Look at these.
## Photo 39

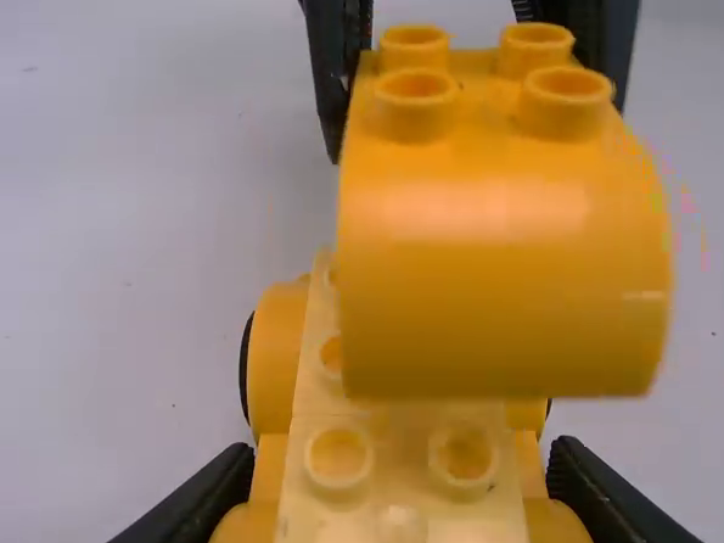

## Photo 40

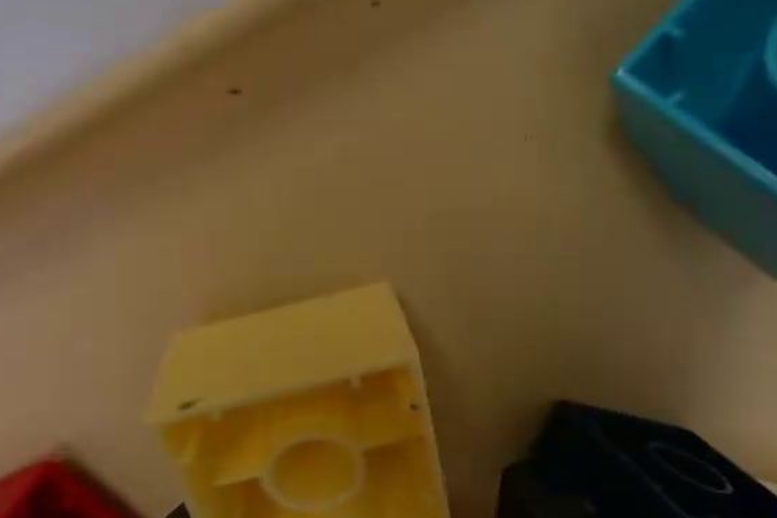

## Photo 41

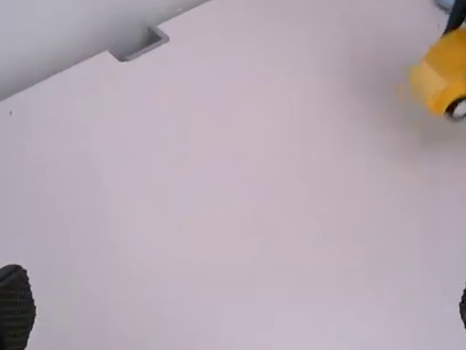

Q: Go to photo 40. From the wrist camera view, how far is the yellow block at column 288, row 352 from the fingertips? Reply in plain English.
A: Distance from the claw tips to the yellow block at column 288, row 352 is estimated at 38 mm.
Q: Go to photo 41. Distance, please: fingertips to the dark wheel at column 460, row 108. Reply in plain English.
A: The dark wheel at column 460, row 108 lies roughly 353 mm from the fingertips.
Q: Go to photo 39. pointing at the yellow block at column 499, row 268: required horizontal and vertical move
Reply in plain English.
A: Pointing the fingers straight at the yellow block at column 499, row 268 calls for a shift of 9 mm right and 55 mm up.
